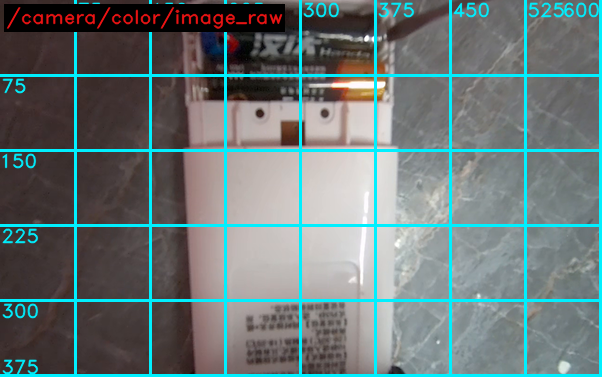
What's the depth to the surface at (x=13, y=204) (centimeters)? Approximately 8.4 centimetres.
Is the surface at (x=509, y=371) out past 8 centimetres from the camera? Yep.
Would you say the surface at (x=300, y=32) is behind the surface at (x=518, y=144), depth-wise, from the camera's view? Nope.
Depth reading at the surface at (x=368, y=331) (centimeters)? Approximately 8.0 centimetres.
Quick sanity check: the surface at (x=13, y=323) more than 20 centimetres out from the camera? Nope.
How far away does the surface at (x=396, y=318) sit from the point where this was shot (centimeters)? Approximately 10.1 centimetres.
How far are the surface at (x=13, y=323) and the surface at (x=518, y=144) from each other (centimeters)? Approximately 15.9 centimetres.
